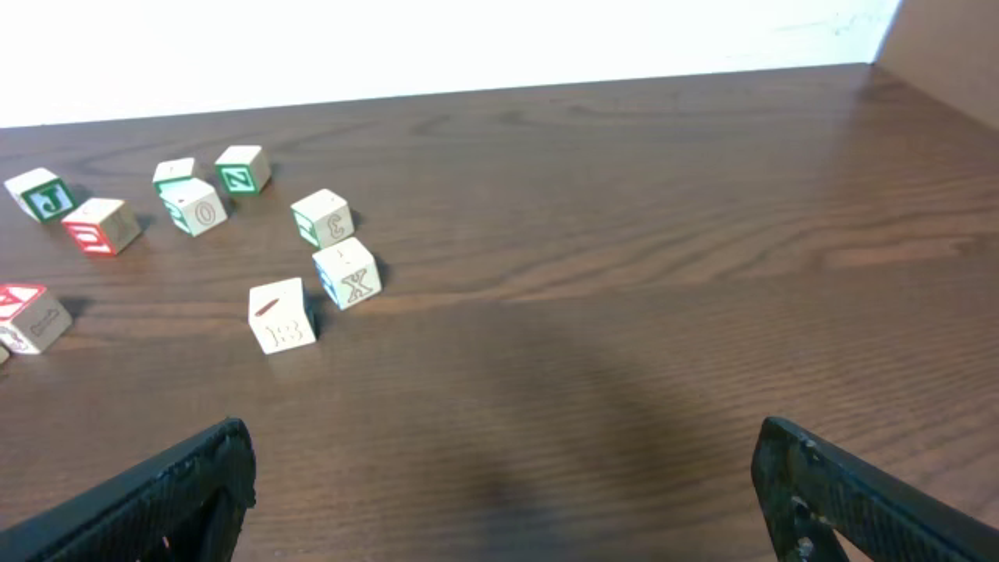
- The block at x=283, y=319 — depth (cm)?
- I'd say 28.9 centimetres.
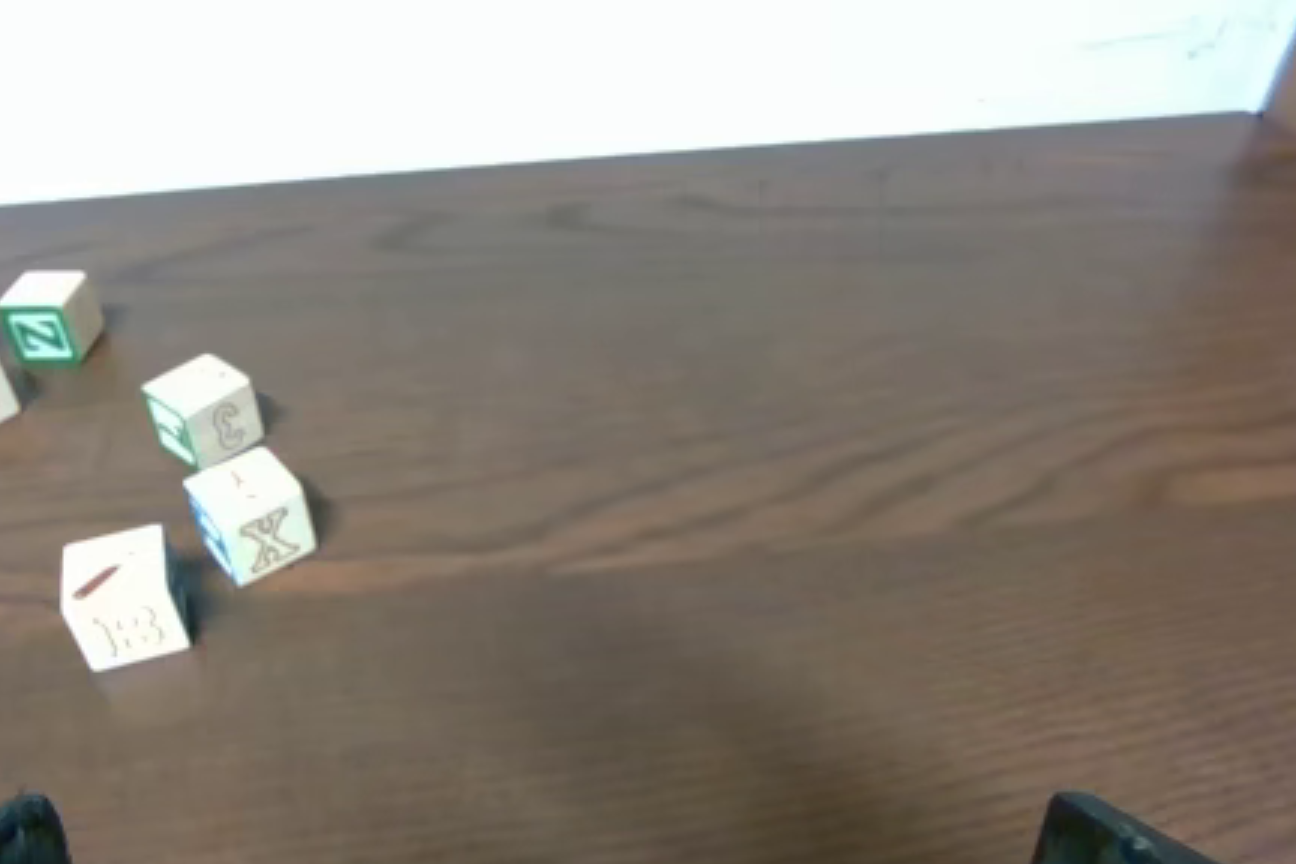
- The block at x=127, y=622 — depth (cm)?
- I'd say 29.3 centimetres.
